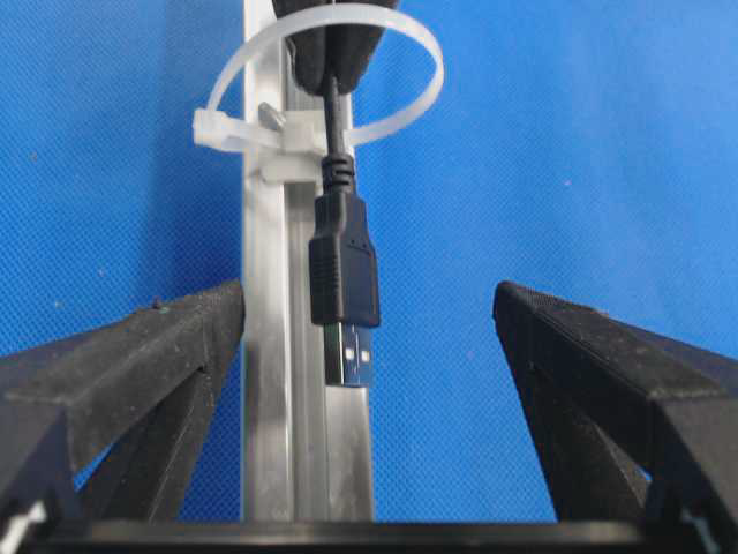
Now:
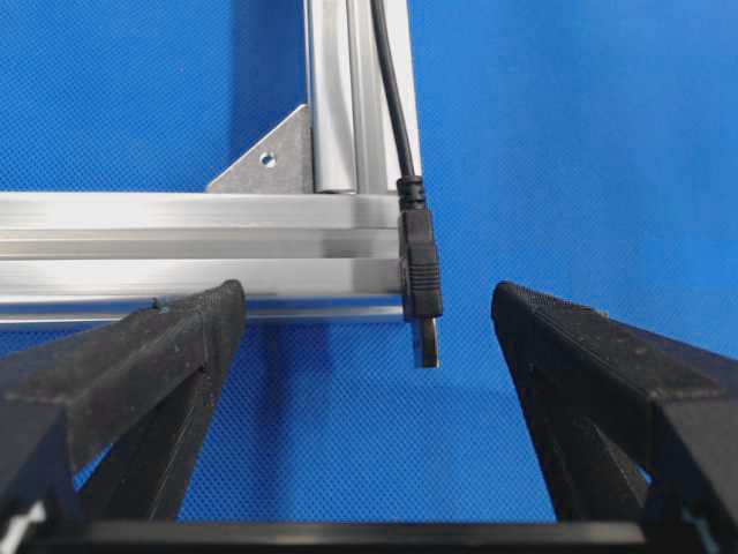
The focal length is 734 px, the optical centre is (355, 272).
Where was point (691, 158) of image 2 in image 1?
out of view
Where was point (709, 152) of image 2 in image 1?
out of view
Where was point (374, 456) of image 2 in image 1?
out of view
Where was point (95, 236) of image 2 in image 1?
out of view
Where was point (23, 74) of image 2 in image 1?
out of view
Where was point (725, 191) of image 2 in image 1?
out of view
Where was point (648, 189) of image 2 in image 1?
out of view
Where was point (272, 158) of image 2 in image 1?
out of view
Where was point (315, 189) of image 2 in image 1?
out of view
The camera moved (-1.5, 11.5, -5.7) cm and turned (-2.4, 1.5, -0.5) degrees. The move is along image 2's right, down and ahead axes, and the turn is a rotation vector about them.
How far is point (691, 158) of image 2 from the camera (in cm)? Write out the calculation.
Match in image 1: out of view, so can't triangulate
Depth ≈ 25.5 cm
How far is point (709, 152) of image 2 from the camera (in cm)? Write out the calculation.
Match in image 1: out of view, so can't triangulate
Depth ≈ 25.7 cm
